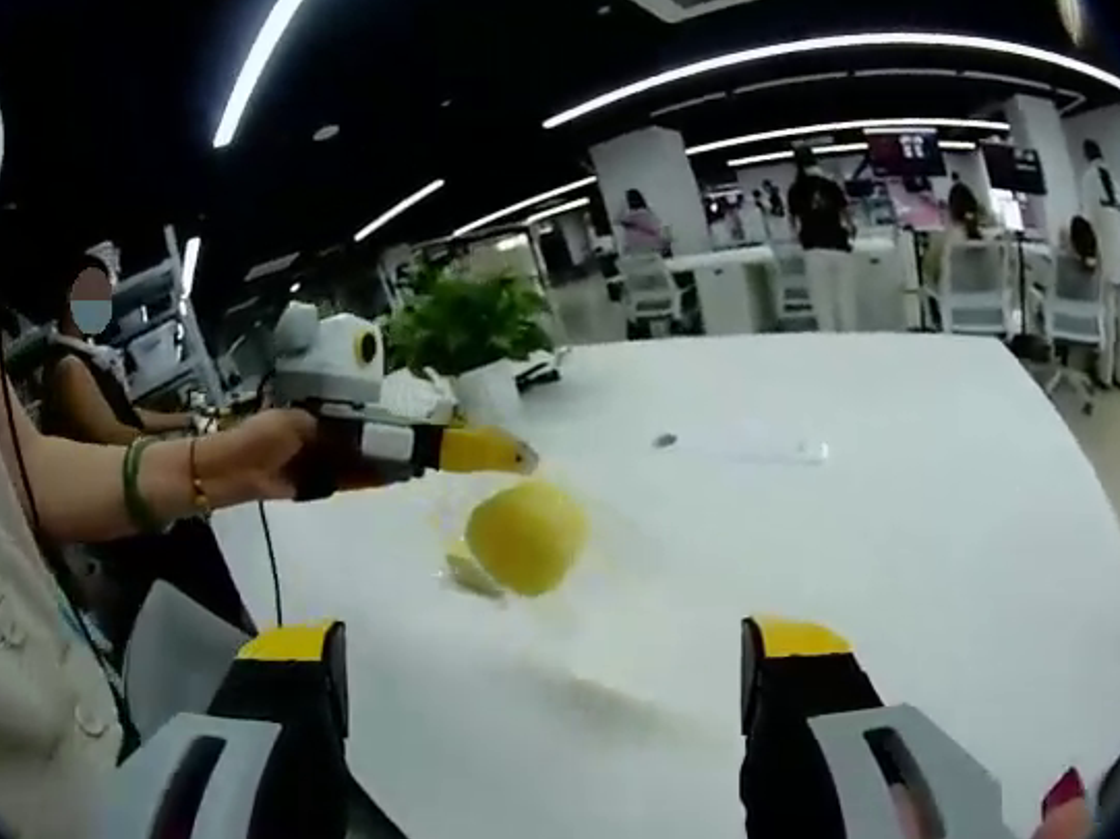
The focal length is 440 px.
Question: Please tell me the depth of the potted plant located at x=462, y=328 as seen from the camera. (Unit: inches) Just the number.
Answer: 34.2

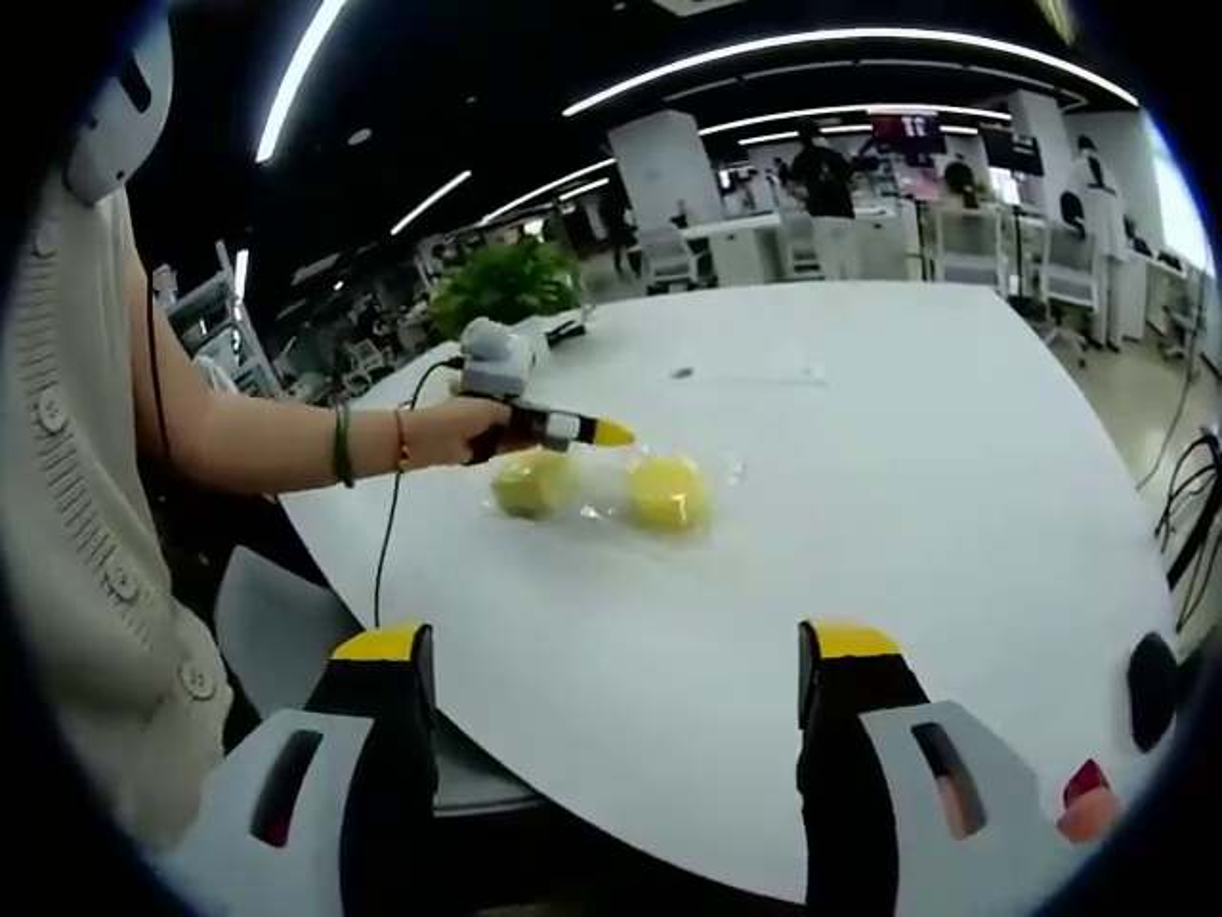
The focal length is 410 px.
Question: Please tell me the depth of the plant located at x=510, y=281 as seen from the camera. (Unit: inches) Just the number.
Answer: 32.7

